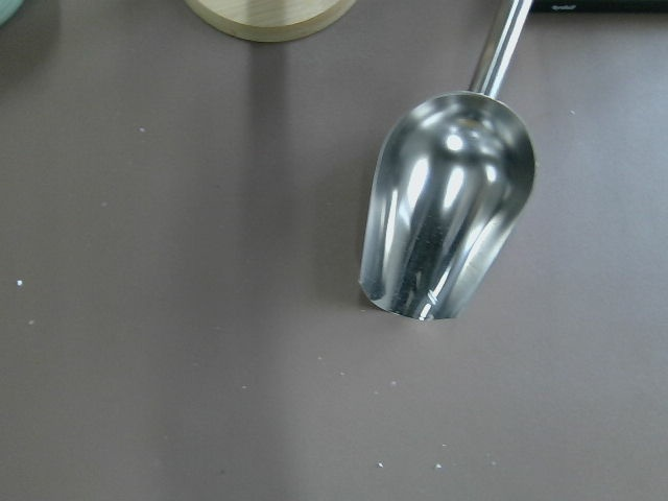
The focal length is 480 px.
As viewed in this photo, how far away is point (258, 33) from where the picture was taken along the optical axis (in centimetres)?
33.1

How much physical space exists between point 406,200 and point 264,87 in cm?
12.9

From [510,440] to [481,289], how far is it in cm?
10.5

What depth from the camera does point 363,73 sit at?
0.339 m

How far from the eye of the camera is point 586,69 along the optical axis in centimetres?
34.4

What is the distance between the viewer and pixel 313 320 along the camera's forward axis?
0.331 metres

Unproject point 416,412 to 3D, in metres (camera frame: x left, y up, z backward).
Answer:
(-0.056, -0.112, -0.330)

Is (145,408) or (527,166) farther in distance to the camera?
(145,408)

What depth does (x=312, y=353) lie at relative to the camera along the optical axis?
0.330 m

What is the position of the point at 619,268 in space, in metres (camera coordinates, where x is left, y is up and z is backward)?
(-0.199, -0.014, -0.338)

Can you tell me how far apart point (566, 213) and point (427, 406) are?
0.166 m

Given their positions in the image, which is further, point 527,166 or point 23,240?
point 23,240

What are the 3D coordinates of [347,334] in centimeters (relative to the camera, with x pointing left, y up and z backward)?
(-0.8, -5.9, -33.1)

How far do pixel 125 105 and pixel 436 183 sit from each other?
8.59 inches

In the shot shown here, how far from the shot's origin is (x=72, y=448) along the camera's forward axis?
32.2 cm

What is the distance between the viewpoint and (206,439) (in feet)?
1.067

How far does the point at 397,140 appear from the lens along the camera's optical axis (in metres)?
0.297

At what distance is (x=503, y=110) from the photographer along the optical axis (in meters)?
0.291

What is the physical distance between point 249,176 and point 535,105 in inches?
8.18

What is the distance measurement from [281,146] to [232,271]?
9.3 centimetres
